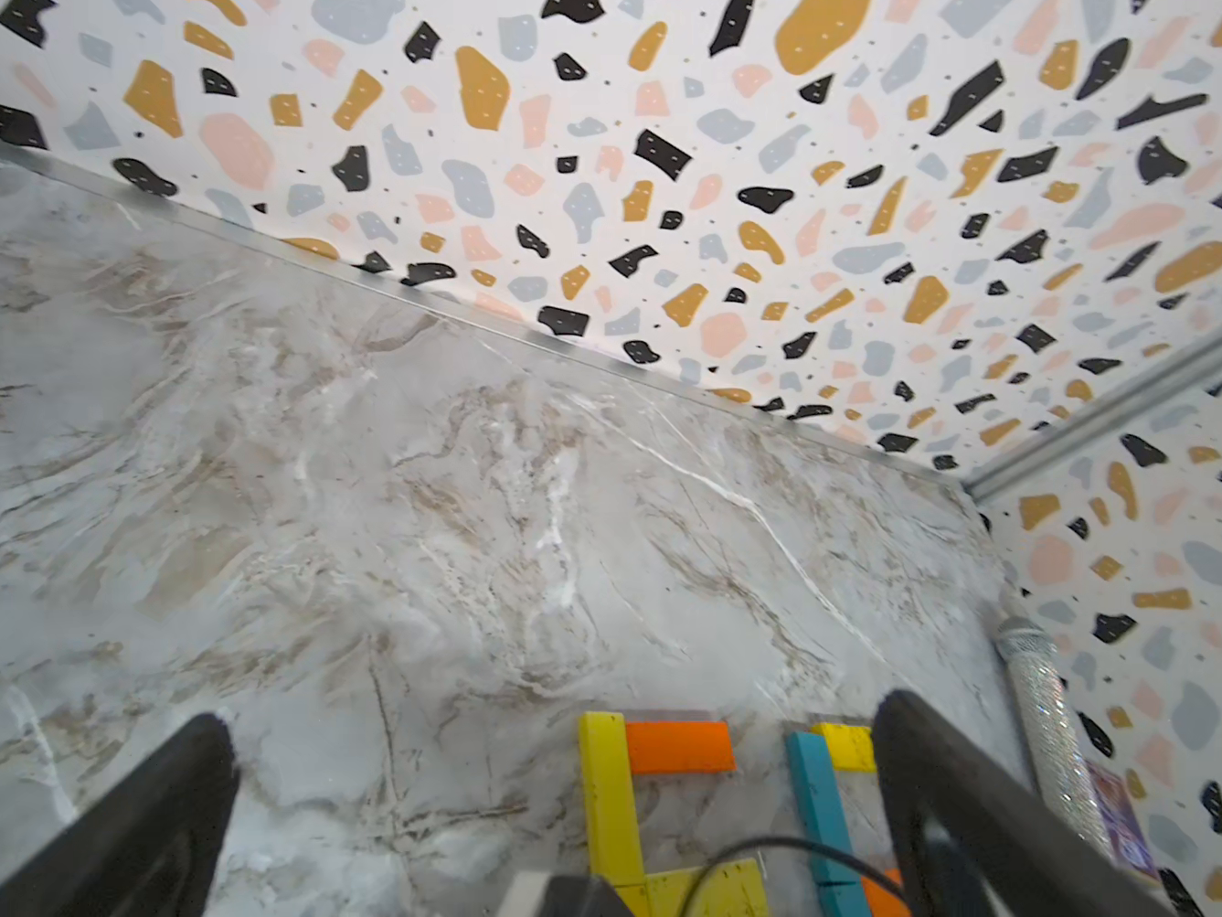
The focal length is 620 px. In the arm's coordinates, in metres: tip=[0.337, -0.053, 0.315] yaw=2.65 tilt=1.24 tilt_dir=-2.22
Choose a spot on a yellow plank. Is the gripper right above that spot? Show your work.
Yellow plank: at (607, 800)
Going straight down, the gripper lands at: (263, 907)
Offset right in the picture: about 0.189 m
Offset up in the picture: about 0.054 m
Picture right, in the arm's axes = (cos(yaw), sin(yaw)) = (cos(2.65), sin(2.65)) = (-0.882, 0.472)
Picture up, in the arm's axes = (-sin(yaw), cos(yaw)) = (-0.472, -0.882)
Move = offset right * picture right + offset up * picture up = 0.189 * (-0.882, 0.472) + 0.054 * (-0.472, -0.882) = (-0.192, 0.042) m
Goal = tip + move = (0.337, -0.053) + (-0.192, 0.042) = (0.145, -0.011) m
Length of the move = sqrt((-0.192)^2 + 0.042^2) = 0.197 m
Lined up (within 0.02 m)? 0.197 >= 0.02, so no
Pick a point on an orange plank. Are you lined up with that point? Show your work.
Orange plank: at (680, 750)
Going straight down, the gripper lands at: (263, 907)
Offset right in the picture: about 0.250 m
Offset up in the picture: about 0.086 m
Picture right, in the arm's axes = (cos(yaw), sin(yaw)) = (cos(2.65), sin(2.65)) = (-0.882, 0.472)
Picture up, in the arm's axes = (-sin(yaw), cos(yaw)) = (-0.472, -0.882)
Move = offset right * picture right + offset up * picture up = 0.250 * (-0.882, 0.472) + 0.086 * (-0.472, -0.882) = (-0.261, 0.042) m
Goal = tip + move = (0.337, -0.053) + (-0.261, 0.042) = (0.076, -0.011) m
Length of the move = sqrt((-0.261)^2 + 0.042^2) = 0.264 m
Lined up (within 0.02 m)? 0.264 >= 0.02, so no
